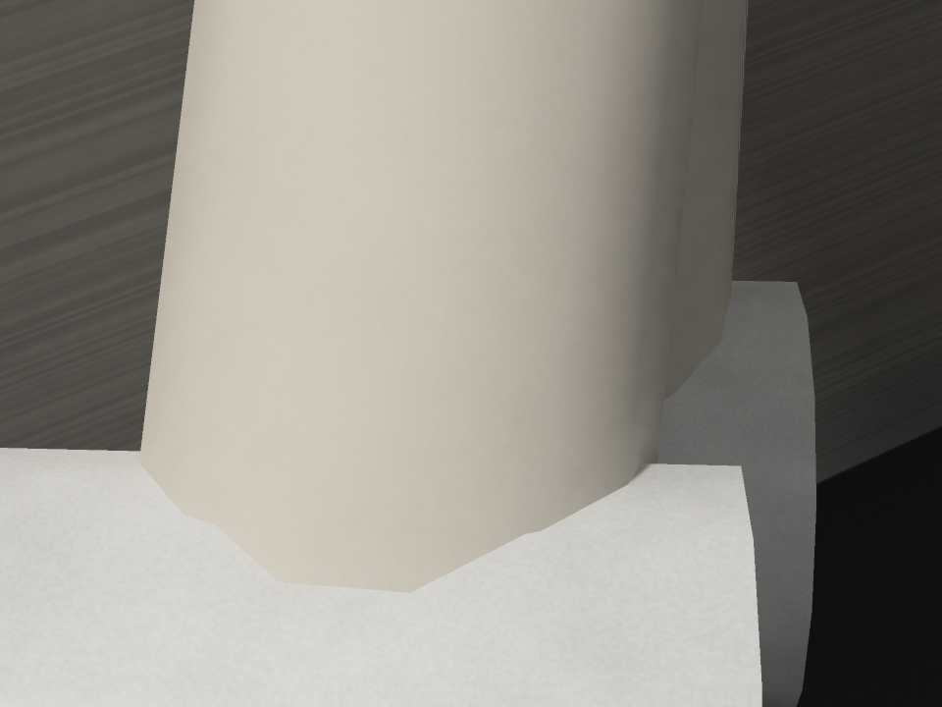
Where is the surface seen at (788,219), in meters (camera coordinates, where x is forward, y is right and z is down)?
(0.567, 0.098, -0.041)

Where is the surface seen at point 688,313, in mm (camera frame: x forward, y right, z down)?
(367, 43, -8)

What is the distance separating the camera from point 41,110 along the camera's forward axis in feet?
1.332

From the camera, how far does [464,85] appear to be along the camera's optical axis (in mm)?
237

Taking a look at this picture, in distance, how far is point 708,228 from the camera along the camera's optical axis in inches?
14.34

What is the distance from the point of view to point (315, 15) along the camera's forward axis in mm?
242

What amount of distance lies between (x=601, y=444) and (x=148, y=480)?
2.46 inches

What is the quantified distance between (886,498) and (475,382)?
406 mm

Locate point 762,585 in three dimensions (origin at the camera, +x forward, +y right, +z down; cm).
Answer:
(36.7, 5.8, 4.6)

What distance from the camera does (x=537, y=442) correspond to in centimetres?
23.9

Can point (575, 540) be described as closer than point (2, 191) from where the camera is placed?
Yes

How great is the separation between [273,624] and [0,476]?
50mm

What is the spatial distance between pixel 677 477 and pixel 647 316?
2.3 cm

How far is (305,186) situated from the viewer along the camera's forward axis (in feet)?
0.785

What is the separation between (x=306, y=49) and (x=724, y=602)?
0.294 ft

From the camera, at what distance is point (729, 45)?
352 mm

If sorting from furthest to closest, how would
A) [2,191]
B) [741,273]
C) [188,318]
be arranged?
[741,273] → [2,191] → [188,318]

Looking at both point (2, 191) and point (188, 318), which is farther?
point (2, 191)

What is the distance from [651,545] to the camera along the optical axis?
236mm

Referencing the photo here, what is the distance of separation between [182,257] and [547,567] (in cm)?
6.7

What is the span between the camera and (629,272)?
25.0 centimetres

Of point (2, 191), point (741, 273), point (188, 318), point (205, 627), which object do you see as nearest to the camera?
point (205, 627)
